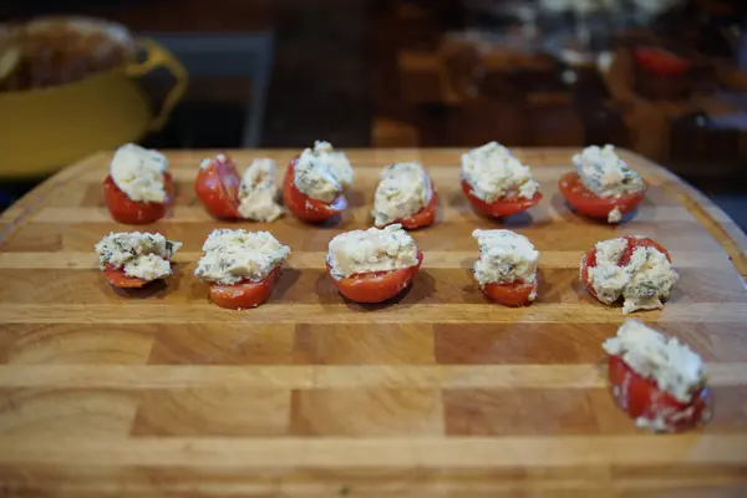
Query: Length of the cherry tomato half at (655, 399), in millimeters?
Result: 32 mm
Query: What depth would a depth sensor at the camera report for the cherry tomato half at (655, 399), in millimeters?
Result: 346 mm
